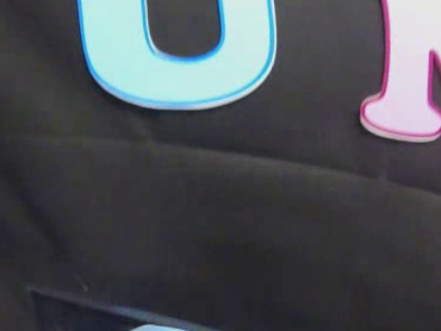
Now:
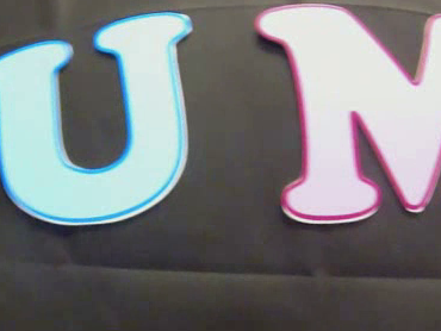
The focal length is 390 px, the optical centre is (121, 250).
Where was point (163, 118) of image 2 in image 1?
[256, 23]
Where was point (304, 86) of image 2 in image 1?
[391, 18]
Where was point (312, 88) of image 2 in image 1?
[398, 22]
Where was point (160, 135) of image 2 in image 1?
[252, 36]
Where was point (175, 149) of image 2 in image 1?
[266, 51]
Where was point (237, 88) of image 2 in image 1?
[329, 6]
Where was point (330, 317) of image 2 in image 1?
[384, 220]
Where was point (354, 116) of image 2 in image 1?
[433, 53]
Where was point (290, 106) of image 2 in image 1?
[375, 31]
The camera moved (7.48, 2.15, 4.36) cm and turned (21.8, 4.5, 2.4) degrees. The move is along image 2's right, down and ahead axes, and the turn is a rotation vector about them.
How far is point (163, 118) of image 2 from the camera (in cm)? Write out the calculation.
In image 1: (256, 23)
Lens distortion: too large to triangulate
Depth ≈ 47.1 cm
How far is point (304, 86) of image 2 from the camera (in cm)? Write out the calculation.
In image 1: (391, 18)
Lens distortion: too large to triangulate
Depth ≈ 39.3 cm
